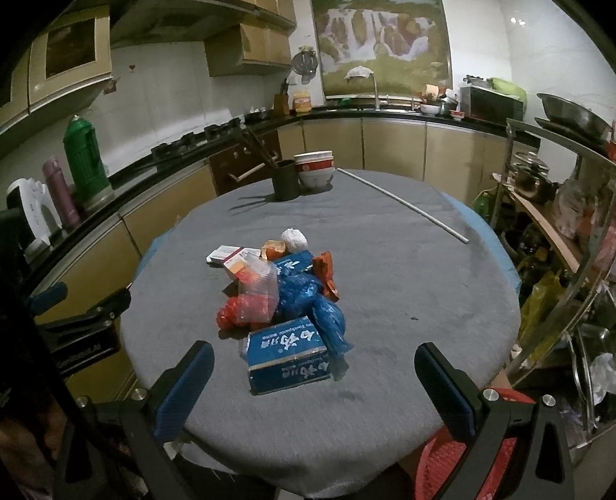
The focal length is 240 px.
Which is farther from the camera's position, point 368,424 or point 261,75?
point 261,75

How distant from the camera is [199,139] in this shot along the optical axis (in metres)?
1.250

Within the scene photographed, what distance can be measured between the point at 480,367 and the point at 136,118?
165.1 centimetres

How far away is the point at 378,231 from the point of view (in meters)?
0.492

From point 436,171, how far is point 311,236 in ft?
4.487

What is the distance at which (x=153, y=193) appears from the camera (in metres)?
0.670

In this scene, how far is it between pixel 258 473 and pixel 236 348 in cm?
17.3

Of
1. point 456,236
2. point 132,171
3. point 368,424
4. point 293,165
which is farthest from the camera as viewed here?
point 132,171

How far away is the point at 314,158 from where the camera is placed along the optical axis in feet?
2.113

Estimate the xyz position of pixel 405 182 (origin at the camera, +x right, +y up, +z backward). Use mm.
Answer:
(310, 221, -709)

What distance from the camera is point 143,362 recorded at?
28.5 centimetres

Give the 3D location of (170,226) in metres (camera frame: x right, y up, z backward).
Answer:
(-0.484, 0.094, -0.752)

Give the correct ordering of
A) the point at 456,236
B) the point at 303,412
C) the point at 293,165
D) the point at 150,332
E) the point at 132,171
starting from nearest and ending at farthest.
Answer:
the point at 303,412 < the point at 150,332 < the point at 456,236 < the point at 293,165 < the point at 132,171

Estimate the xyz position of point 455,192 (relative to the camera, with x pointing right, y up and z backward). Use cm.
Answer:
(103.1, 43.0, -144.1)

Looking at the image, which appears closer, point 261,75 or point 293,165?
point 293,165

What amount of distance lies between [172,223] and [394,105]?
6.316ft

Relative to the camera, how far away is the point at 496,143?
1.122 meters

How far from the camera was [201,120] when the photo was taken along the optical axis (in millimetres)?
1420

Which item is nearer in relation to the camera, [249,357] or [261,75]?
[249,357]

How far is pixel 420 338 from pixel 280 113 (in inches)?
87.81

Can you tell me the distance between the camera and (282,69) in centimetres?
176.6

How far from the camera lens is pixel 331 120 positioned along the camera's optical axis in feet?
4.983

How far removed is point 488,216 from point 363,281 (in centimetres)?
143.7
